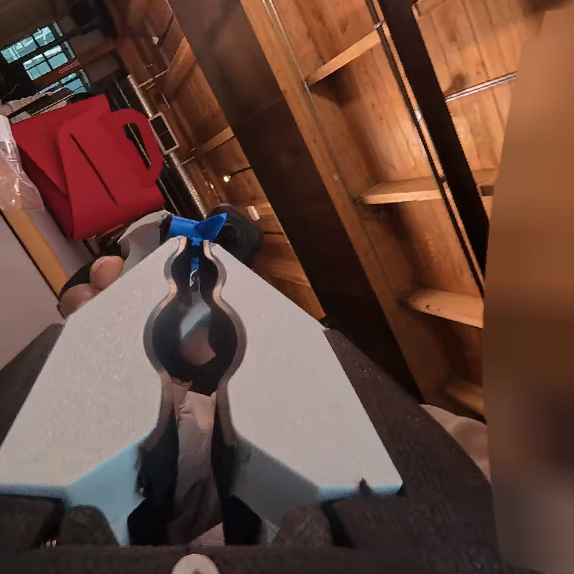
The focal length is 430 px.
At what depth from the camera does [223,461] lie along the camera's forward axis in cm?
7.5

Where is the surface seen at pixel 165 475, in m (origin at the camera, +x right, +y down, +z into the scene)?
(-0.022, 0.033, 0.073)

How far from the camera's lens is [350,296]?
16.370ft

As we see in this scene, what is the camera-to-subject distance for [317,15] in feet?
13.149

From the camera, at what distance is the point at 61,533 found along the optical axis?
2.09 inches

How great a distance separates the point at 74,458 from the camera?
62 mm

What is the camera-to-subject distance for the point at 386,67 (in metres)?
3.782

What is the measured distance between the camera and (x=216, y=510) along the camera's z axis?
1.358 feet

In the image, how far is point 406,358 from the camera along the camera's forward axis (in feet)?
16.011

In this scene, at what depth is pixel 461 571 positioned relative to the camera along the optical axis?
0.061 metres

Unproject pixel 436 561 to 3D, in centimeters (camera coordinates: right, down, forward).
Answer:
(1.8, 3.6, 6.1)
